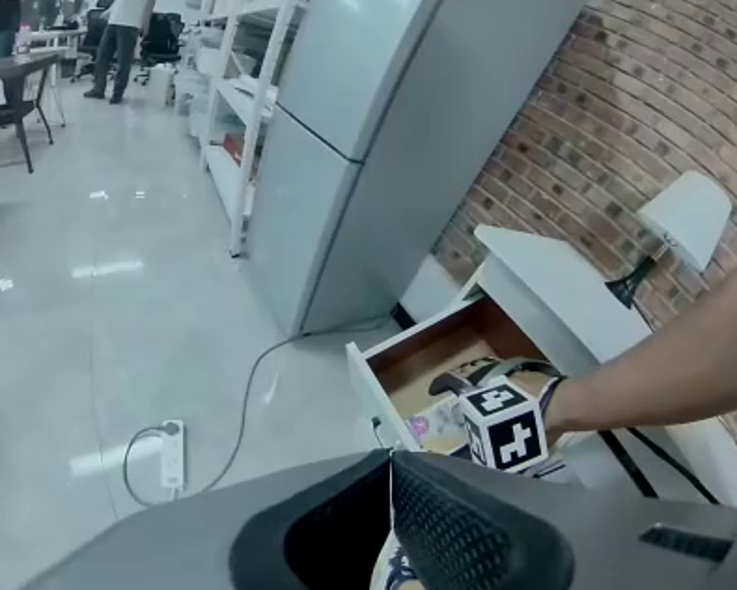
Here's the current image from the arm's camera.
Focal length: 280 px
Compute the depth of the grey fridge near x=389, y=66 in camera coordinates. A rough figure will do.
Roughly 48 centimetres.
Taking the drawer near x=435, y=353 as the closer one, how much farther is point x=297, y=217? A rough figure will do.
Roughly 26 centimetres.
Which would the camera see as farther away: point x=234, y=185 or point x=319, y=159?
Point x=234, y=185.
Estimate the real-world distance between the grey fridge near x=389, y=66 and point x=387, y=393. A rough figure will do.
Roughly 64 centimetres.
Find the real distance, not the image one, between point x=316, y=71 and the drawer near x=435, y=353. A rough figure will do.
Roughly 78 centimetres.
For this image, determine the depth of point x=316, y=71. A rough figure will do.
Roughly 65 centimetres.
